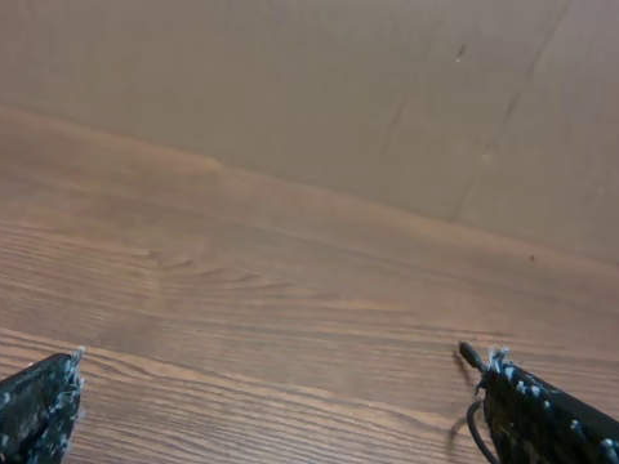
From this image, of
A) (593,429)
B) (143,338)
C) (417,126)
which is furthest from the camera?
(417,126)

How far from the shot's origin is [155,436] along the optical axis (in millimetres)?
240

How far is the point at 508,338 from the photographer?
16.95 inches

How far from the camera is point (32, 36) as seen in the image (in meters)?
0.52

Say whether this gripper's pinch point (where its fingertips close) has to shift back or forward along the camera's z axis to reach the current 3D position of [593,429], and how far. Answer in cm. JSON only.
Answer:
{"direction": "back", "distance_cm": 2.8}

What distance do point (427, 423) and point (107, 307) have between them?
25.3 centimetres

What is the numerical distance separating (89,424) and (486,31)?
1.937 ft

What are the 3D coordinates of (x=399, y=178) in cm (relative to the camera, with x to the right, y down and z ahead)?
(13.2, -8.0, 63.0)

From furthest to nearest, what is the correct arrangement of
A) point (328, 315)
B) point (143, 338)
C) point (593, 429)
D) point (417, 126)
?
point (417, 126) > point (328, 315) > point (143, 338) > point (593, 429)

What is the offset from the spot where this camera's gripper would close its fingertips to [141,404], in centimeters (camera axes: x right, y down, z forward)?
(-9.9, 7.3, 15.8)

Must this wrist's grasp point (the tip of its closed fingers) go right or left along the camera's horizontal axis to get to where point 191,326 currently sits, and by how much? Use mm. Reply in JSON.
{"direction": "left", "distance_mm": 86}

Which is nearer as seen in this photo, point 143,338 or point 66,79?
point 143,338

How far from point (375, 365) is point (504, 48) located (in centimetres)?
44.7

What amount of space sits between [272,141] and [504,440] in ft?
1.78

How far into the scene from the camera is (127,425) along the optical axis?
23.9cm

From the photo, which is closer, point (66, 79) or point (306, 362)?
point (306, 362)

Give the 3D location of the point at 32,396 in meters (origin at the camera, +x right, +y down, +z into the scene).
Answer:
(-0.052, 0.031, 0.076)

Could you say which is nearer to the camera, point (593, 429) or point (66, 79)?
point (593, 429)

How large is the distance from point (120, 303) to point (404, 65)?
1.481ft

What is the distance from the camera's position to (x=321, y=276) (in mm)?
427

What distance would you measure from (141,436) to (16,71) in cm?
53.6

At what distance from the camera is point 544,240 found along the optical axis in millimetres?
692

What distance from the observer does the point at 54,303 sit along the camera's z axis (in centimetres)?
29.8

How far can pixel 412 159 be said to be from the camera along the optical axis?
61.7cm

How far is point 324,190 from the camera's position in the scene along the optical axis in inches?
24.15

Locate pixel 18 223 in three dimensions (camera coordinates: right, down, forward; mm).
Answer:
(-261, -8, 359)

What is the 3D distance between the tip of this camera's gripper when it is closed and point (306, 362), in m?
0.24
